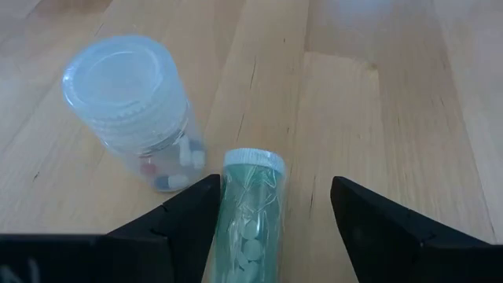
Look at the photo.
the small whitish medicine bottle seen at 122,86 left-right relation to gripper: left
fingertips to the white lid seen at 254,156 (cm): 1.9
